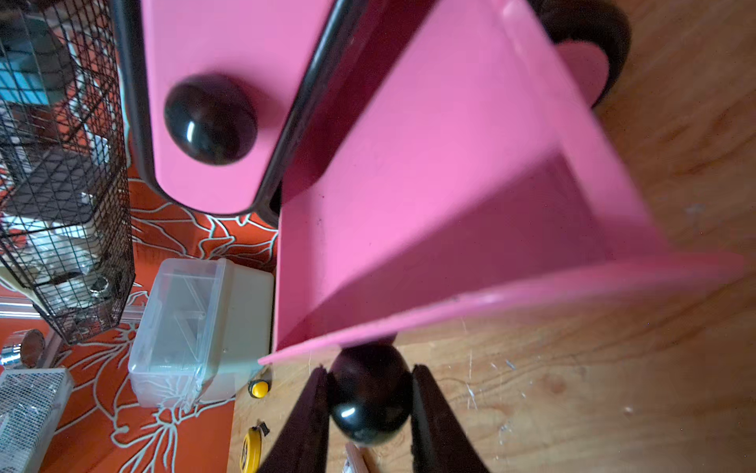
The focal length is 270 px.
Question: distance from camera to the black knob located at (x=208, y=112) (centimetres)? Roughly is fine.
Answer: 9 cm

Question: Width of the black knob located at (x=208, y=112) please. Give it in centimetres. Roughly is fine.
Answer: 3 cm

